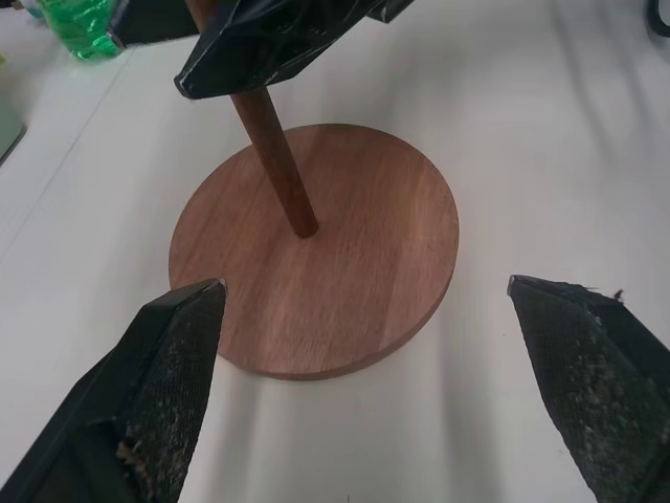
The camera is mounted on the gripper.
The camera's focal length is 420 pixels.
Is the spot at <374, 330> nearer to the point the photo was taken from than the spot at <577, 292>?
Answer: No
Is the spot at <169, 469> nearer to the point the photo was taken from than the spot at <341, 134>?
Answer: Yes
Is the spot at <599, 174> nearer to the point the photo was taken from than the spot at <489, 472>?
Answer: No
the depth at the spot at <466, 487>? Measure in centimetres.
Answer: 14.6 centimetres
